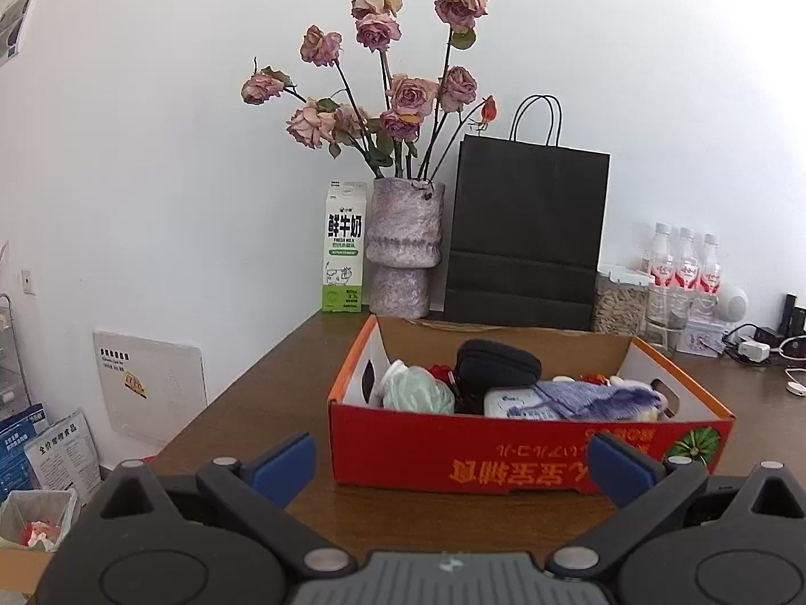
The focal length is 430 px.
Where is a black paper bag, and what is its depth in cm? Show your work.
Location: (530, 204)
Endpoints: (452, 227), (600, 243)
Size in the image = √((600 − 452)² + (243 − 227)²) = 149 px
Real size ≈ 25.1 cm
Depth = focal length × real size / size in the image = 430 × 25.1 / 149 = 72.4 cm
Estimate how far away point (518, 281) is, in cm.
71.2
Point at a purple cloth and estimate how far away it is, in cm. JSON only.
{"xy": [590, 402], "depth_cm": 30.6}
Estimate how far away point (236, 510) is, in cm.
7.0
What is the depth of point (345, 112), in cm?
64.5
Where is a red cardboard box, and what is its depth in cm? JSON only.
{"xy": [391, 449], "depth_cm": 28.8}
